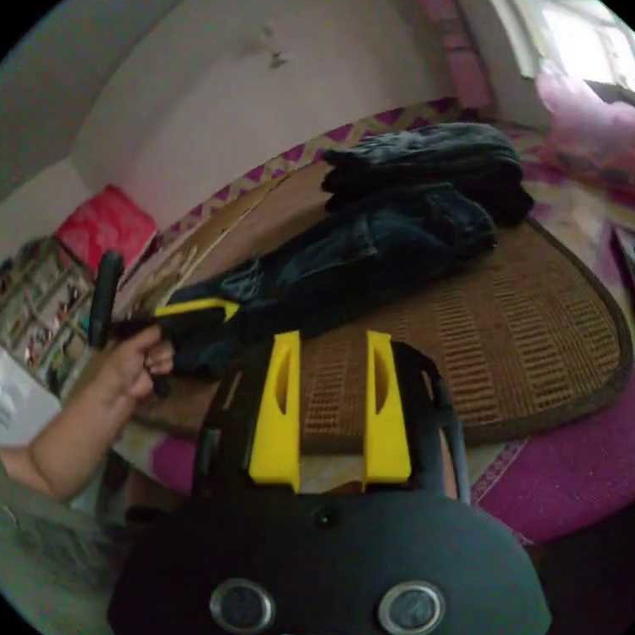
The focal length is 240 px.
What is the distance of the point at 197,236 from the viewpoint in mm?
1687

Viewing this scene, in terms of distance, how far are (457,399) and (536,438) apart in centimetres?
8.5

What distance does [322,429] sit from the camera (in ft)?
0.71

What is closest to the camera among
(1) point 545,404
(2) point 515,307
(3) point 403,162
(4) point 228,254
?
(1) point 545,404

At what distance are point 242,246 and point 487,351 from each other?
80.4 cm

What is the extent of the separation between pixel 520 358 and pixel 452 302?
0.339 ft

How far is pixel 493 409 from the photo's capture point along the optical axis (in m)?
0.16

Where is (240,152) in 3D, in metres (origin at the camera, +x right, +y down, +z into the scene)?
(-0.772, -1.611, 1.987)

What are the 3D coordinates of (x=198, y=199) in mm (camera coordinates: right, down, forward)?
(-1380, -1367, 2407)

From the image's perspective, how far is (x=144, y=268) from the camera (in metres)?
2.38

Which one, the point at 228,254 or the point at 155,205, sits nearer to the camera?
the point at 228,254

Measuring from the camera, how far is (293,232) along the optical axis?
0.66 m

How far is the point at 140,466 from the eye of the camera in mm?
325

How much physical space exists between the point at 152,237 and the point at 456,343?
11.469ft

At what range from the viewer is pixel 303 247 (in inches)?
19.06

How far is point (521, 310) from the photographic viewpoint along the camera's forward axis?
199 mm

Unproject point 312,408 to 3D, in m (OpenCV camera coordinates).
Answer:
(-0.007, 0.095, 0.239)

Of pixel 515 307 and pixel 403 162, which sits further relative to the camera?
pixel 403 162

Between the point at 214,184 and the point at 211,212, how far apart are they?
337 mm

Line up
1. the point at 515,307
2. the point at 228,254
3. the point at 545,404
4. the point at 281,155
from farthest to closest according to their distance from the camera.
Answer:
the point at 281,155, the point at 228,254, the point at 515,307, the point at 545,404

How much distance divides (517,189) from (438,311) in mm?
272

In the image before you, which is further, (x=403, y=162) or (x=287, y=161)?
(x=287, y=161)

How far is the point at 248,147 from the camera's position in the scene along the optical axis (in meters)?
1.94
